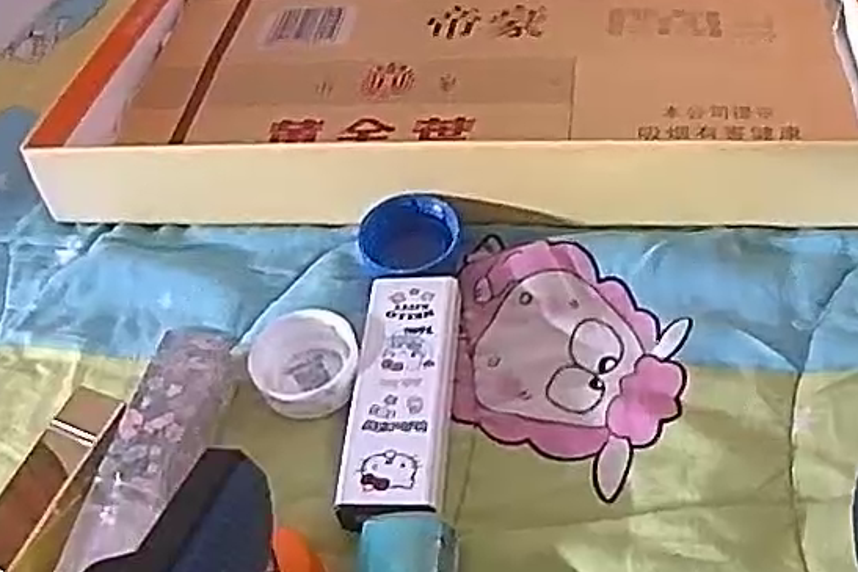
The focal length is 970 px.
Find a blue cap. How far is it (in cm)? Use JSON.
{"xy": [411, 232], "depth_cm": 29.5}
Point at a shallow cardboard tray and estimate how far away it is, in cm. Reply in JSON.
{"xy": [479, 193], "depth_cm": 29.2}
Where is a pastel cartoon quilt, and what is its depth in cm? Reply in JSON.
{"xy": [738, 522], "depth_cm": 21.8}
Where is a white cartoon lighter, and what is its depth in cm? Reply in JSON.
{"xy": [400, 389], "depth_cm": 24.2}
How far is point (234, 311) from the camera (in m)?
0.279
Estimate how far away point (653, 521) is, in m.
0.220
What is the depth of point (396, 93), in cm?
35.6
